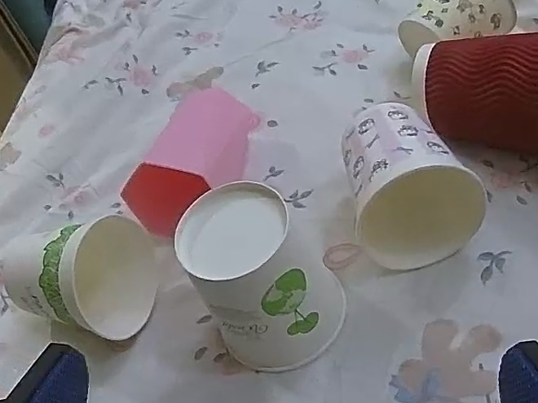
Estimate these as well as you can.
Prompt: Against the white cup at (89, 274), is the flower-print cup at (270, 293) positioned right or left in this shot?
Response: right

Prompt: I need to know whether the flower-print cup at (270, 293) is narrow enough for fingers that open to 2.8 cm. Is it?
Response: No.

